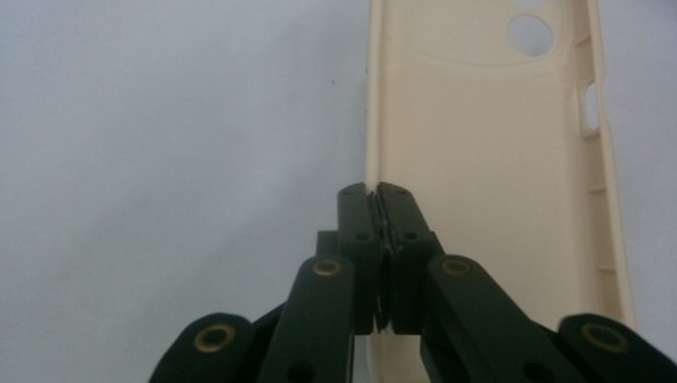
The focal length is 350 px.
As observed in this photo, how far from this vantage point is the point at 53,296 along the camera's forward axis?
127 mm

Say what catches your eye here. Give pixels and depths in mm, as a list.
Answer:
- phone case (487,160): 105 mm

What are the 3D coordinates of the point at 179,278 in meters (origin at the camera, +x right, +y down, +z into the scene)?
(-0.061, 0.033, 0.132)

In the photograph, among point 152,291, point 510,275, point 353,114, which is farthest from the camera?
point 353,114

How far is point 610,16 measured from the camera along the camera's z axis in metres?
0.198

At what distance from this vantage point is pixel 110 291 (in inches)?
5.06

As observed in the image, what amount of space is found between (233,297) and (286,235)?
0.031 meters

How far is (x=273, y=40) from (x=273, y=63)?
0.57 inches

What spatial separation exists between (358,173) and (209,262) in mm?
71

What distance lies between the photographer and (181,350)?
5.4 cm

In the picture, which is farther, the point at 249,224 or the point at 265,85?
the point at 265,85

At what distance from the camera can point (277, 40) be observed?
0.177 meters

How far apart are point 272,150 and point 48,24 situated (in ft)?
0.435

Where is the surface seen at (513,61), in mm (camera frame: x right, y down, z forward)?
(58, -43, 114)

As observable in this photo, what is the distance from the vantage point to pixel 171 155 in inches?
5.90

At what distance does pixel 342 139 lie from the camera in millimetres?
158

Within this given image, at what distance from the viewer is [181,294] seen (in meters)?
0.130

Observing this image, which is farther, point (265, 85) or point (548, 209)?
point (265, 85)
